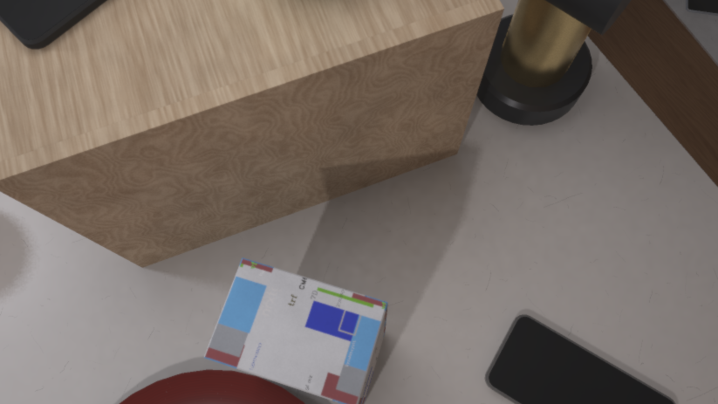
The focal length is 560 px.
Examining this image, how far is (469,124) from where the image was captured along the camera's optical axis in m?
0.541

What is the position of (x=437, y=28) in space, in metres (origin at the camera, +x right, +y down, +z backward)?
(0.046, -0.102, -0.329)

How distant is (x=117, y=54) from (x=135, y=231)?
0.494ft

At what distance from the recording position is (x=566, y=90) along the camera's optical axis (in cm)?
51.0

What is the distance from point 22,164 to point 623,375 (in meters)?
0.455

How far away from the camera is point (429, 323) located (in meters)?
0.481

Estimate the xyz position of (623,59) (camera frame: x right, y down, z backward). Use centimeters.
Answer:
(68.4, -36.8, -144.9)

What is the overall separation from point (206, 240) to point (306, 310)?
0.676 feet

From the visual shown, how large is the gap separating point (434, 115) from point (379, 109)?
0.197 ft

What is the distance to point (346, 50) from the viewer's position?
0.326 metres

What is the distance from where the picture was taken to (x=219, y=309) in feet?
1.610

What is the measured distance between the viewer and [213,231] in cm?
48.7

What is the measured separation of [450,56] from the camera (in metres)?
0.360

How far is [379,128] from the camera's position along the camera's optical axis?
420mm

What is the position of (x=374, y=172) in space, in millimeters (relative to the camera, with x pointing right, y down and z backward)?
(14, -26, -497)

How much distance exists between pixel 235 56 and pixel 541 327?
326 mm

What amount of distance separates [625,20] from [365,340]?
58.08 inches

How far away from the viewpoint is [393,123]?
1.376 ft
